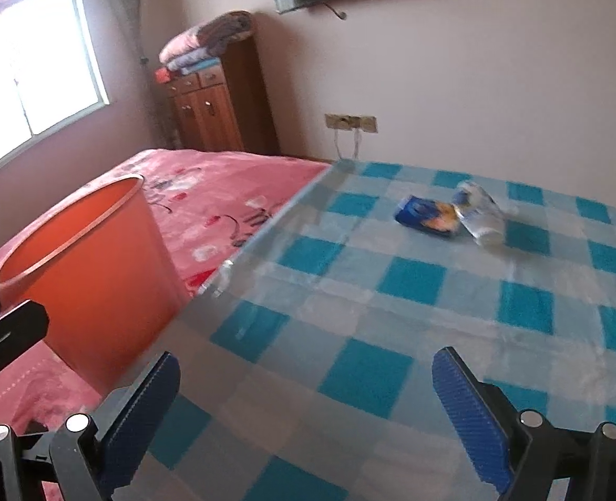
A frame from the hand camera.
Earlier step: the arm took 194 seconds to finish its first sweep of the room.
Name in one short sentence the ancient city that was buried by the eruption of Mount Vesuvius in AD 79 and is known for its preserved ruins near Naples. The city was Pompeii.
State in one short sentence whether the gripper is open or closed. The gripper is open.
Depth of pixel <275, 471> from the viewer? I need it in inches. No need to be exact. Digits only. 7
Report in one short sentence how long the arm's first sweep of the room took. The first sweep took 194 seconds.
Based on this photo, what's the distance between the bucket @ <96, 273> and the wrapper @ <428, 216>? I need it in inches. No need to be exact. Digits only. 13
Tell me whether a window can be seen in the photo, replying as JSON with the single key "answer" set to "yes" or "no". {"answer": "yes"}
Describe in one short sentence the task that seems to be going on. The task seems to be clearing small pieces of litter off a surface, perhaps into a bin.
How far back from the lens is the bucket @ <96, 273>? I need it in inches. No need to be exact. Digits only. 9
